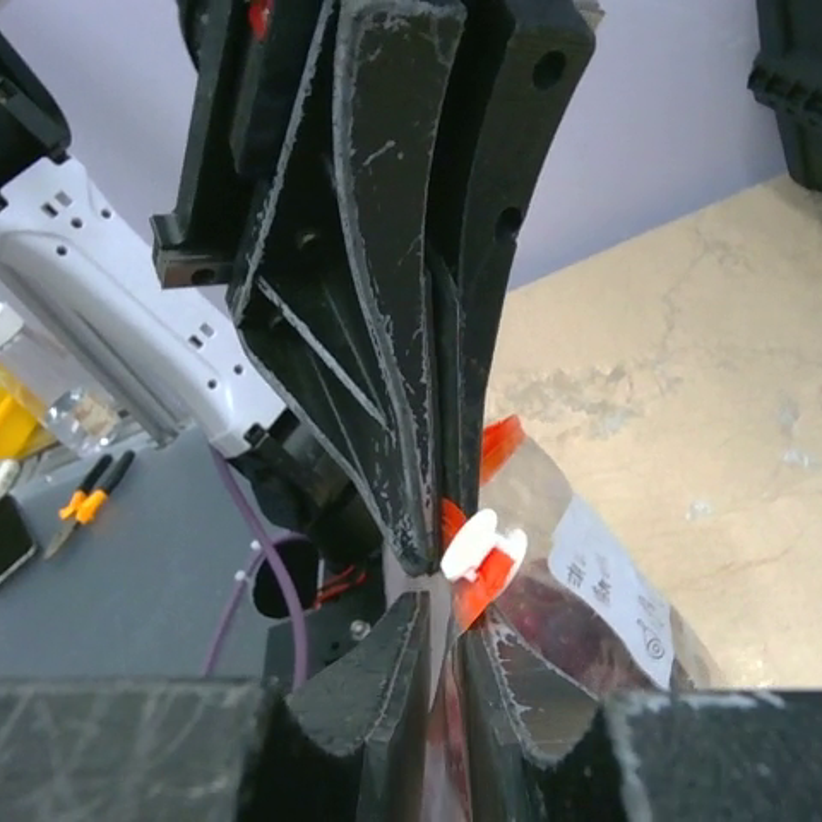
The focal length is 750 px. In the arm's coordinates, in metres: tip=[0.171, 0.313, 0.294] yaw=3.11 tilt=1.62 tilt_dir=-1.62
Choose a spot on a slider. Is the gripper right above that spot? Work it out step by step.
Slider: pixel (482, 545)
Spot straight below the gripper: below the picture
Gap right in the picture ~ 0.009 m
Gap up in the picture ~ 0.014 m
Picture right, in the arm's axes = (cos(yaw), sin(yaw)) = (cos(3.11), sin(3.11)) = (-1.000, 0.032)
Picture up, in the arm's axes = (-sin(yaw), cos(yaw)) = (-0.032, -1.000)
Move = gap right * picture right + gap up * picture up = 0.009 * (-1.000, 0.032) + 0.014 * (-0.032, -1.000) = (-0.009, -0.014) m
Goal = tip + move = (0.171, 0.313) + (-0.009, -0.014) = (0.162, 0.299) m
Length of the move = sqrt((-0.009)**2 + (-0.014)**2) = 0.017 m
Lined up (within 0.02 m)? 0.017 < 0.02, so yes
